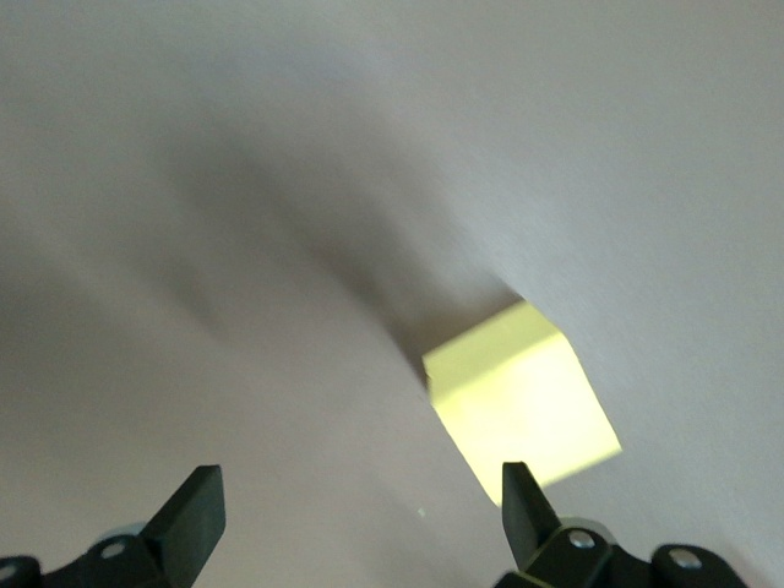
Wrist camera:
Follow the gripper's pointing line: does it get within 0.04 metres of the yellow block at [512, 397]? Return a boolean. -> false
